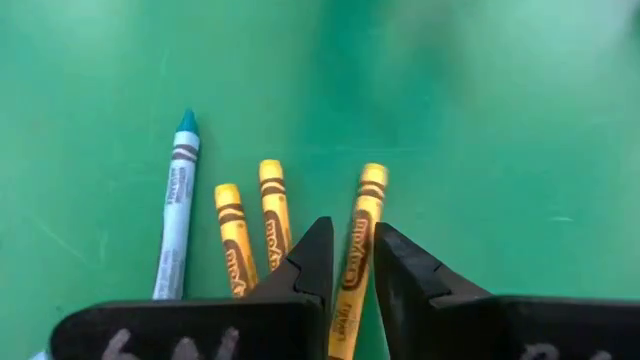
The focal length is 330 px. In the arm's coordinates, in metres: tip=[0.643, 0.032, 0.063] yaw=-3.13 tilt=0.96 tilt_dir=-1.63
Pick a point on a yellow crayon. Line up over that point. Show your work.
Yellow crayon: at (357, 254)
Spot straight below the gripper: (349, 245)
Gap right in the picture ≈ 0.003 m
Gap up in the picture ≈ -0.003 m
Picture right, in the arm's axes = (cos(yaw), sin(yaw)) = (cos(-3.13), sin(-3.13)) = (-1.000, -0.012)
Picture up, in the arm's axes = (-sin(yaw), cos(yaw)) = (0.012, -1.000)
Move = gap right * picture right + gap up * picture up = 0.003 * (-1.000, -0.012) + (-0.003) * (0.012, -1.000) = (-0.003, 0.003) m
Target = tip + move = (0.643, 0.032) + (-0.003, 0.003) = (0.640, 0.035) m
Length of the move = sqrt((-0.003)^2 + 0.003^2) = 0.004 m
Lined up to begin with (within 0.02 m)? 0.004 < 0.02, so yes
